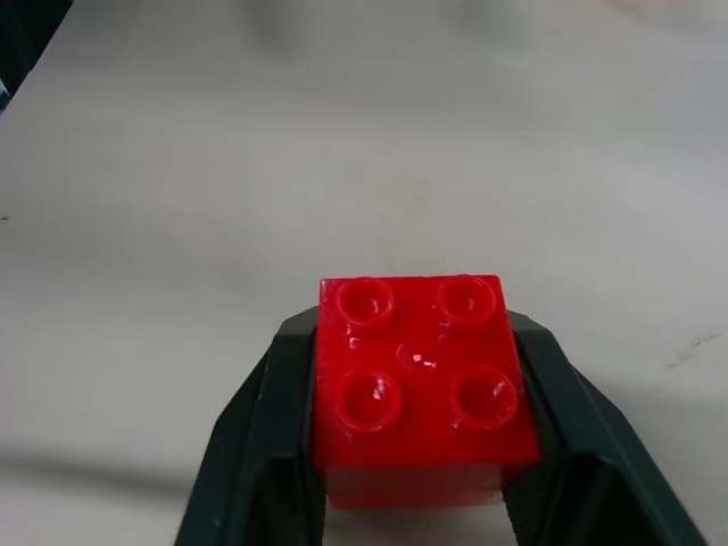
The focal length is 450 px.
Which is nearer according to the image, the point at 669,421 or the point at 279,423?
the point at 279,423

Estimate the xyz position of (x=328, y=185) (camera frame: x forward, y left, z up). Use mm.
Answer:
(128, 9, 24)

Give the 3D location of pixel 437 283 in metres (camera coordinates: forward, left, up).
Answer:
(0.073, -0.013, -0.002)

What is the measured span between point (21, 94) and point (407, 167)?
0.132 metres

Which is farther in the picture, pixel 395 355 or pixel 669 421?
pixel 669 421

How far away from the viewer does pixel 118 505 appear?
3.19 inches

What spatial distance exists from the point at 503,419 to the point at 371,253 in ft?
0.205

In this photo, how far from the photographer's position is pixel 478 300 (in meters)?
0.072

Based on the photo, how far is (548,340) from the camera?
0.074m

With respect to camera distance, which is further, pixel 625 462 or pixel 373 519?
pixel 373 519

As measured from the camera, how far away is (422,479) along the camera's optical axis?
0.066 m

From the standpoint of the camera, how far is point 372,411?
0.064 meters

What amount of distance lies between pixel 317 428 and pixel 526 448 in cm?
2.9

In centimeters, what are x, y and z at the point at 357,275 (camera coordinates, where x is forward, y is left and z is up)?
(11.3, 0.0, -0.1)

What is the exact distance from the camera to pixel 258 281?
110 millimetres

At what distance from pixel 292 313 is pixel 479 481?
0.054 meters

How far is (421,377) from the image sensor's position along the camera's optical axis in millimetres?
66

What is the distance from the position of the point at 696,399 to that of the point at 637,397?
1.3 cm

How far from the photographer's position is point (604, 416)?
0.062 meters

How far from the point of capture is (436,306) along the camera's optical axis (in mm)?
70

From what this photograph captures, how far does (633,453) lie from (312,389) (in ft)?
0.144
